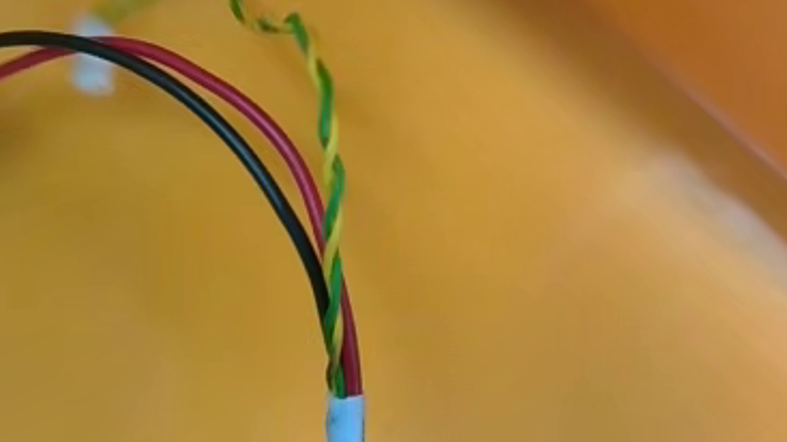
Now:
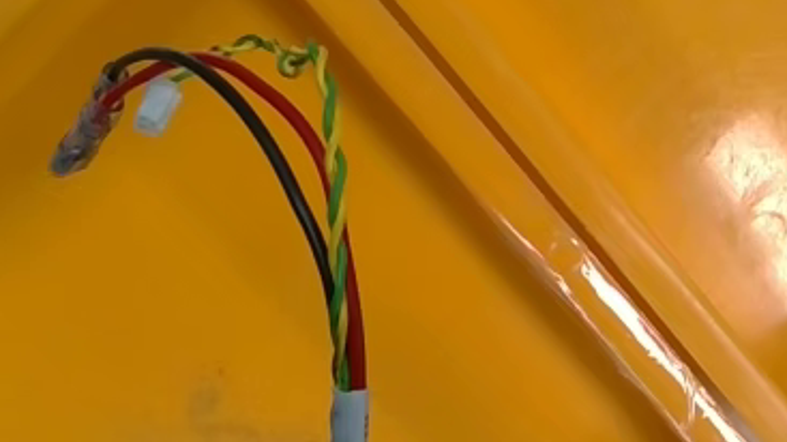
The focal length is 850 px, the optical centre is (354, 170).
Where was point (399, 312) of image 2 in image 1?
[531, 344]
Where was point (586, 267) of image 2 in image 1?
out of view
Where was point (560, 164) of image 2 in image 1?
out of view
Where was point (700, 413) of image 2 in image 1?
out of view
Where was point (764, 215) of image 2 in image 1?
out of view
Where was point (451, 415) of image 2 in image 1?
out of view
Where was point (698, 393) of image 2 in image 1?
out of view
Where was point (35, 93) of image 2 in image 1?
out of view
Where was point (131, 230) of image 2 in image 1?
out of view
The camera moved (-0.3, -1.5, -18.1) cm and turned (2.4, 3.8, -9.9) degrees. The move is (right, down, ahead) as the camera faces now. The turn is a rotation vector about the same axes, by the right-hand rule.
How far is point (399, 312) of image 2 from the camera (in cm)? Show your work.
Same point in image 1: (531, 344)
Lens distortion: small
Corrected for the turn = (531, 344) rotated by (-2.4, -3.8, 9.9) degrees = (439, 402)
Parallax in y = 402 − 312 = 90 px
Pixels from centre = 402 − 170 = 232 px
Depth = (focal length × move down − pixels from centre × move ahead) ÷ parallax = (850 × (-1.5) − 232 × (-18.1)) ÷ 90 = (-1275 − (-4199.2)) ÷ 90 = 2924.2 ÷ 90 = 32.5 cm
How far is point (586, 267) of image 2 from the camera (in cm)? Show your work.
Same point in image 1: out of view, so can't triangulate
Depth ≈ 25.2 cm
